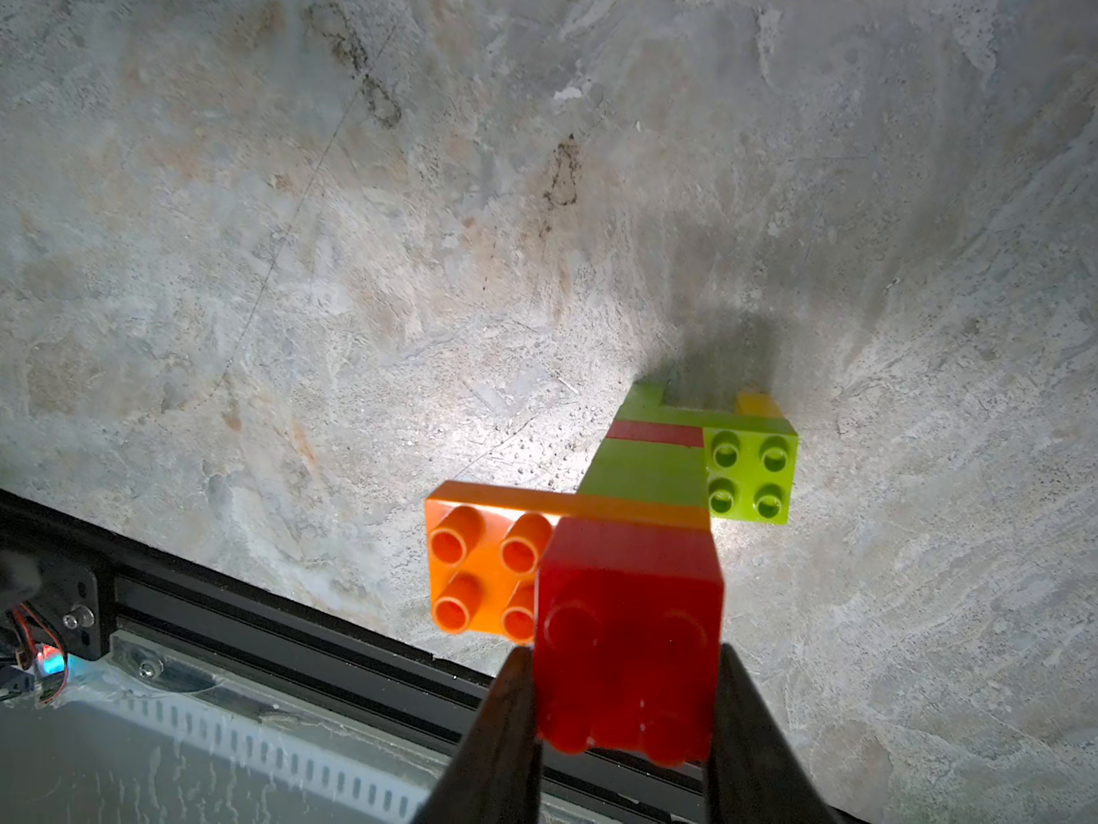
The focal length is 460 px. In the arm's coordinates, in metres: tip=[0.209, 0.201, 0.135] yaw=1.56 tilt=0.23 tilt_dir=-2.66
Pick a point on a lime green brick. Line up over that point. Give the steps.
Lime green brick: pixel (635, 470)
Spot straight below the gripper: (617, 671)
Gap right in the picture ~ 0.000 m
Gap up in the picture ~ 0.022 m
Picture right, in the arm's axes = (cos(yaw), sin(yaw)) = (cos(1.56), sin(1.56)) = (0.011, 1.000)
Picture up, in the arm's axes = (-sin(yaw), cos(yaw)) = (-1.000, 0.011)
Move = gap right * picture right + gap up * picture up = 0.000 * (0.011, 1.000) + 0.022 * (-1.000, 0.011) = (-0.022, 0.000) m
Goal = tip + move = (0.209, 0.201) + (-0.022, 0.000) = (0.187, 0.201) m
Distance to move = sqrt((-0.022)**2 + 0.000**2) = 0.022 m
Lined up to begin with (within 0.02 m)? 0.022 >= 0.02, so no
